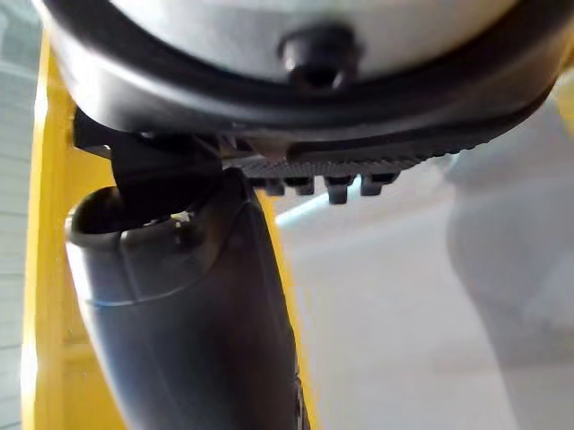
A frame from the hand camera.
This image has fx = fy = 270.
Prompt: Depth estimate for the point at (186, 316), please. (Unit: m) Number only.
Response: 0.063

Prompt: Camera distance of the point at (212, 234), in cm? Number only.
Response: 6.5

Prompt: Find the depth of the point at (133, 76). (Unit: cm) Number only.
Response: 5.2

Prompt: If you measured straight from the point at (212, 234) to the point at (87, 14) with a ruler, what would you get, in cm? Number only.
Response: 4.9

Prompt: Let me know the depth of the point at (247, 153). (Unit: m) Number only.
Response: 0.072

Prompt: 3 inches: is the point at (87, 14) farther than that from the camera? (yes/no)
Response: no

